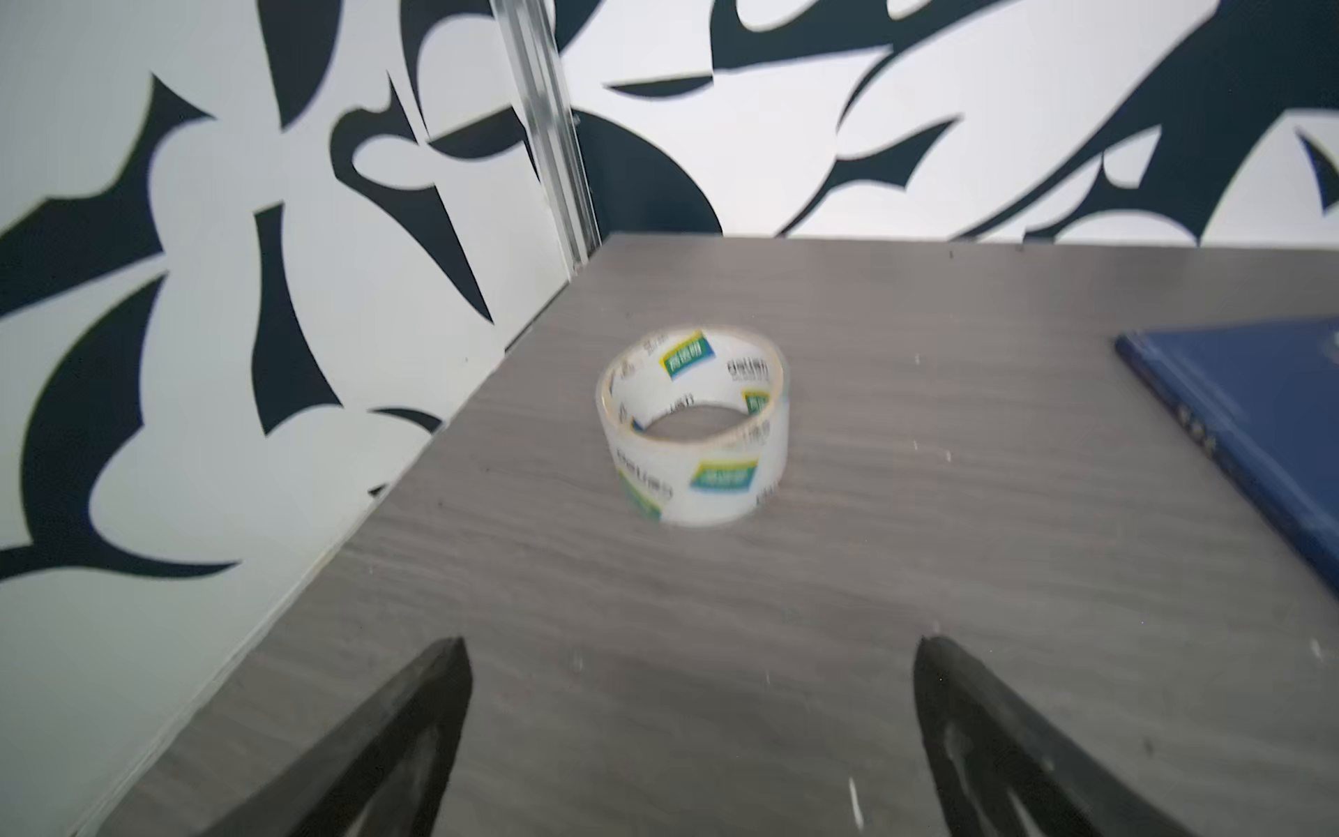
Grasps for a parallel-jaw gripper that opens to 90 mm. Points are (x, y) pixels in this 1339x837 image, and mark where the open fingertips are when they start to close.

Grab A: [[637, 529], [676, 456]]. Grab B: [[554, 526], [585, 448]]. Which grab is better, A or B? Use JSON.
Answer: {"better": "A", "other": "finger_hits_object"}

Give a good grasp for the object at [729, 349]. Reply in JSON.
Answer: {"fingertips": [[591, 427], [655, 436]]}

